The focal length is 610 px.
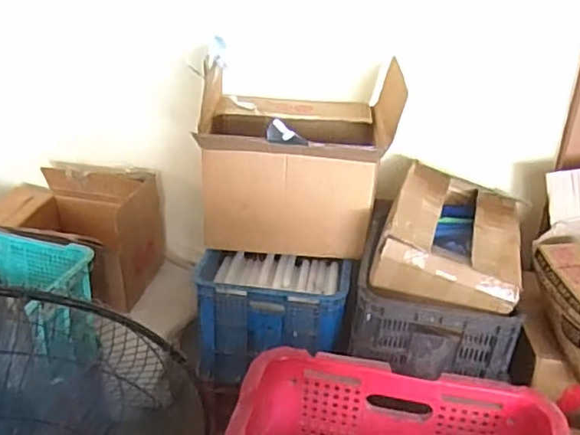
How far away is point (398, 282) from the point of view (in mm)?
1364

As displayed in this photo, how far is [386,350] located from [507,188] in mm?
700

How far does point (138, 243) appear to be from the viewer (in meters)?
1.971

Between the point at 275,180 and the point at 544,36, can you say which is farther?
the point at 544,36

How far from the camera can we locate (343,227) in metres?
1.578

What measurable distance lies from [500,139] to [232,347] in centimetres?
100.6

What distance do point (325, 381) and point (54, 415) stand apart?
2.614ft

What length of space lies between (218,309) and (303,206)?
0.336 metres

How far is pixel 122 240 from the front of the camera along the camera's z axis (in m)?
1.860

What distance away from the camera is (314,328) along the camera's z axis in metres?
1.447

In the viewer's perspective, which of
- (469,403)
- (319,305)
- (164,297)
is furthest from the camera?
(164,297)

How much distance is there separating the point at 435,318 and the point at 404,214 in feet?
0.845

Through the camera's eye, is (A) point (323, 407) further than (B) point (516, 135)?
No

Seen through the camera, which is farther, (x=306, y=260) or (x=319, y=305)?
(x=306, y=260)

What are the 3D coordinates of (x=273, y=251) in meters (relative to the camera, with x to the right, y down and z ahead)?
(-0.046, 0.094, 1.671)

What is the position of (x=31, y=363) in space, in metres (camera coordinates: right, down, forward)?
(-0.526, 0.298, 1.246)

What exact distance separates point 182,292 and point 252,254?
0.544 m

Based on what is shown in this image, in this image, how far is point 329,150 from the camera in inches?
51.94

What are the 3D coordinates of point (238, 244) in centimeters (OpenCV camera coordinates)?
(-13.9, 7.3, 164.3)

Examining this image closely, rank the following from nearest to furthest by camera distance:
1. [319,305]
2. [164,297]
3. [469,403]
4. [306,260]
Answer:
[469,403]
[319,305]
[306,260]
[164,297]

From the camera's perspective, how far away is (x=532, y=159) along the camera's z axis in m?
1.744

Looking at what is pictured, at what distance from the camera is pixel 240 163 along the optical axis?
150.3 centimetres

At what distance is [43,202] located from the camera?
2.125 meters
